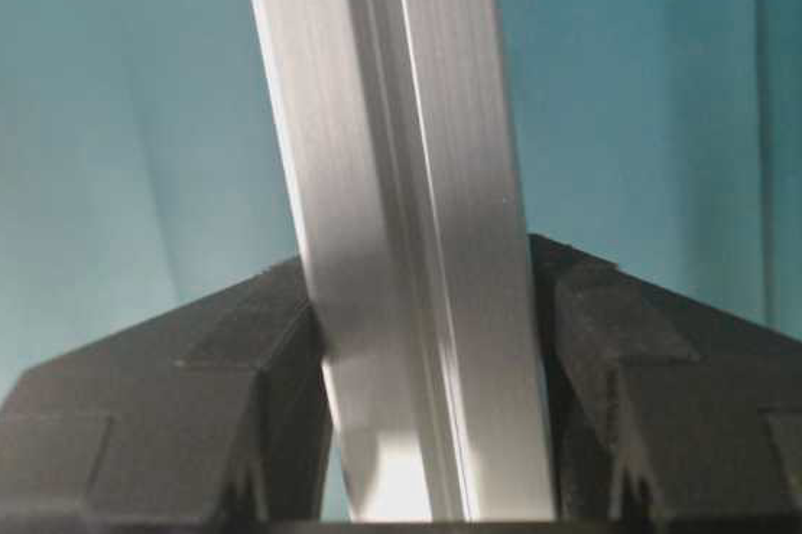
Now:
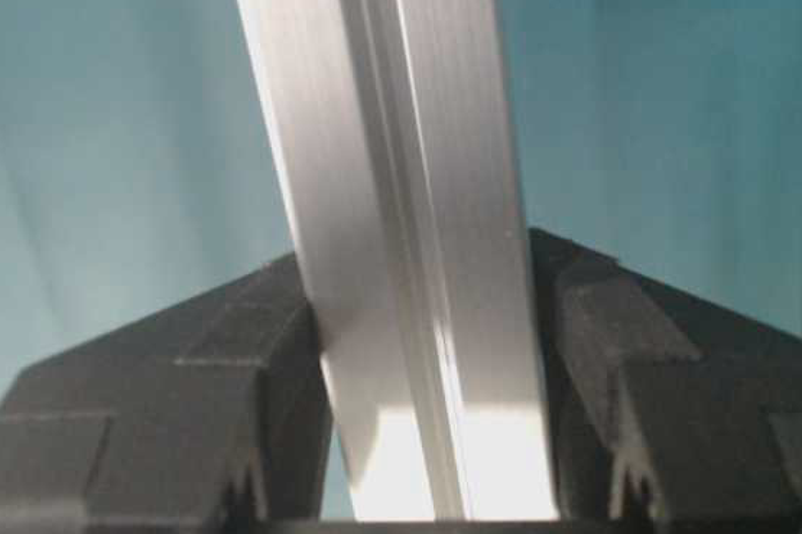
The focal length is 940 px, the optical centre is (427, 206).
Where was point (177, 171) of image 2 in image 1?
[280, 173]
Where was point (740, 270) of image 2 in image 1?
[712, 267]
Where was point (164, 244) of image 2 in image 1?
[265, 231]
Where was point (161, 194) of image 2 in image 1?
[266, 191]
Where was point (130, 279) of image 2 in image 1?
[237, 258]
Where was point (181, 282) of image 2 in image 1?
[275, 262]
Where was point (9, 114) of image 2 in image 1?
[159, 125]
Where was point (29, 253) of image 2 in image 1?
[162, 234]
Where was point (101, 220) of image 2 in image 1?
[220, 210]
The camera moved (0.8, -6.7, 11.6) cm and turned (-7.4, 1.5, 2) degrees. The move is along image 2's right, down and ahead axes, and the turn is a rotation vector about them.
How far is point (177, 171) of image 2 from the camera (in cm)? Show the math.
Same point in image 1: (280, 173)
Lens distortion: small
With the camera's turn undone = (280, 173) rotated by (7.4, -1.5, -2) degrees = (249, 56)
Parallax in y = 56 - 171 = -115 px
Pixels from centre = 56 - 206 = -150 px
Depth = (focal length * move down - pixels from centre * move ahead) / parallax = (940 * (-6.7) - (-150) * 11.6) / (-115) = (-6298 - (-1740)) / (-115) = -4558 / (-115) = 39.6 cm
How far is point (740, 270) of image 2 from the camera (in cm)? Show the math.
Same point in image 1: (712, 267)
Lens distortion: small
With the camera's turn undone = (712, 267) rotated by (7.4, -1.5, -2) degrees = (685, 136)
Parallax in y = 136 - 270 = -134 px
Pixels from centre = 136 - 206 = -70 px
Depth = (focal length * move down - pixels from centre * move ahead) / parallax = (940 * (-6.7) - (-70) * 11.6) / (-134) = (-6298 - (-812)) / (-134) = -5486 / (-134) = 40.9 cm
